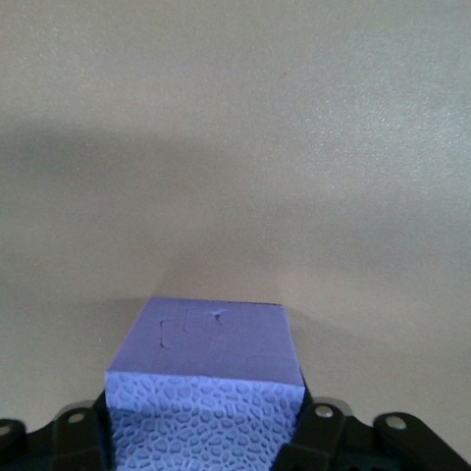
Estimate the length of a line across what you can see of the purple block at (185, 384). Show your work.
True span ≈ 6.1 cm
Opposite edges: (106, 384), (303, 384)
Span in pixels = 303 - 106 = 197 px
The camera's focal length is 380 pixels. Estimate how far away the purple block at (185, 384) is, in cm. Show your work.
Distance from the camera = focal length · true span / span in pixels = 380 · 6.1 / 197 = 11.8 cm
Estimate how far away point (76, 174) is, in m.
0.157
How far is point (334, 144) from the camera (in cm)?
15.6
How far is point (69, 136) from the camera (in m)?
0.154
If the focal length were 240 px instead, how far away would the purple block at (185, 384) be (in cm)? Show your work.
Distance from the camera = focal length · true span / span in pixels = 240 · 6.1 / 197 = 7.4 cm
